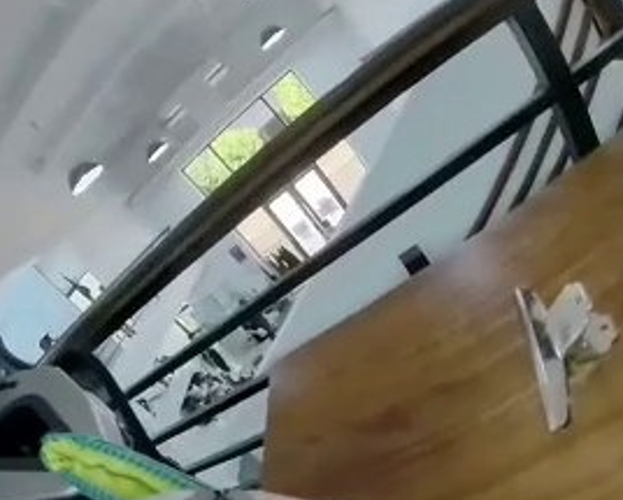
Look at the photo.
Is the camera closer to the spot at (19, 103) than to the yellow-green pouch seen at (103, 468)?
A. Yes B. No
B

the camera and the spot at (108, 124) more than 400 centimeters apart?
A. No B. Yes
B

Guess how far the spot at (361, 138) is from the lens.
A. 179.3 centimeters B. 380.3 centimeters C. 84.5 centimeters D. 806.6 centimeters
D

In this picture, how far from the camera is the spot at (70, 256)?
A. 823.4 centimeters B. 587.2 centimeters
B

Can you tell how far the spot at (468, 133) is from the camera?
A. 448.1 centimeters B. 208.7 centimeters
B

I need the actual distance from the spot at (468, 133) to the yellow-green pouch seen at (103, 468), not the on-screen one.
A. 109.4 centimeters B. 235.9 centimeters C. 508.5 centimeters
B

